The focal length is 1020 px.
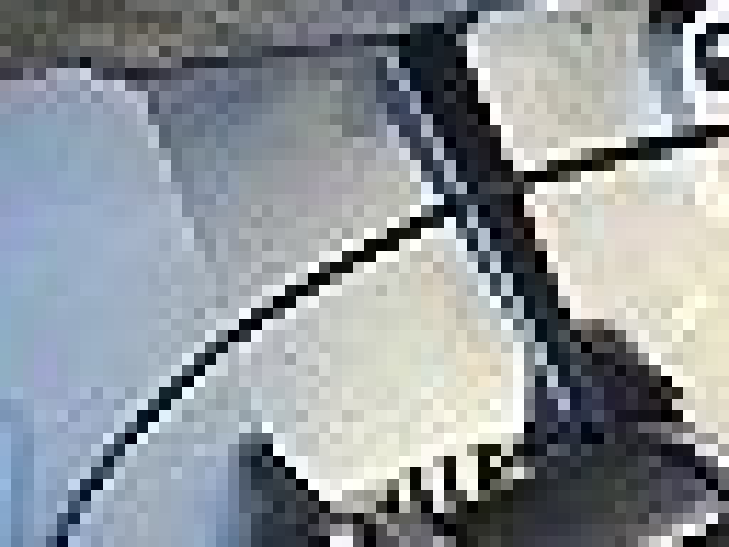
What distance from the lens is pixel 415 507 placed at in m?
0.523

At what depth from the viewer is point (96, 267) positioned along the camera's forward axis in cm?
45.8

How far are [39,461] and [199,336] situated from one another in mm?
94

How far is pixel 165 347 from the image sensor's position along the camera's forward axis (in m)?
0.460

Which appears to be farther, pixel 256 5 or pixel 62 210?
pixel 256 5

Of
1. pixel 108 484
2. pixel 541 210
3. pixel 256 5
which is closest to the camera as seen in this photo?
pixel 108 484

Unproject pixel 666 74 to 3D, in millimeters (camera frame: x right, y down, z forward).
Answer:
(184, -121, 671)

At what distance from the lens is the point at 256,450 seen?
457 millimetres

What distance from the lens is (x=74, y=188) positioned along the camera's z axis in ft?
1.530

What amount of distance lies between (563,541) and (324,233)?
222 millimetres

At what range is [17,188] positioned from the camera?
45.4cm

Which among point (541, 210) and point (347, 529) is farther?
point (541, 210)

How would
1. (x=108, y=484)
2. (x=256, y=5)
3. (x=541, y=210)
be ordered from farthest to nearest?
1. (x=256, y=5)
2. (x=541, y=210)
3. (x=108, y=484)

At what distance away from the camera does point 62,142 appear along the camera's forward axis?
0.471 m

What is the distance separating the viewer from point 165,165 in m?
0.490

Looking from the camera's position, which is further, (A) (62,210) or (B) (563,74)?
(B) (563,74)

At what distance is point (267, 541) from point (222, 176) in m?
0.205

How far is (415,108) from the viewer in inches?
24.94

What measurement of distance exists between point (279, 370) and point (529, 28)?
0.261m

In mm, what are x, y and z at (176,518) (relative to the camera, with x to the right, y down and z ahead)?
(-82, 107, 434)

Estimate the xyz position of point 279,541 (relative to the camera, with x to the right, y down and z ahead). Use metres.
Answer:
(-0.037, 0.117, 0.437)

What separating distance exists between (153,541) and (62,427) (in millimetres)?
63

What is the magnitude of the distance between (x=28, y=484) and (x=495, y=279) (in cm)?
29.9
